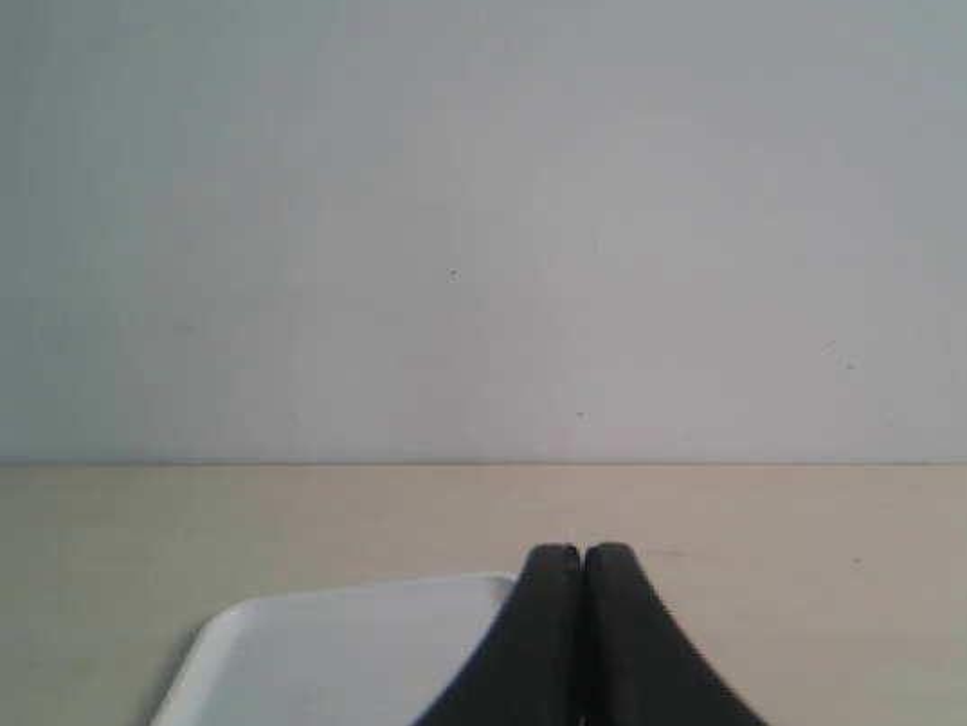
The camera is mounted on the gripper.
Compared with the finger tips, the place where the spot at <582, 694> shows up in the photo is lower.
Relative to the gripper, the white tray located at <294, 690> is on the left.
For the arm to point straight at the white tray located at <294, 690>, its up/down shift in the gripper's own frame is 10.2in down.
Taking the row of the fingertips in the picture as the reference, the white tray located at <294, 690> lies below it.
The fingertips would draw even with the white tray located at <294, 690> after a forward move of 11.5in.
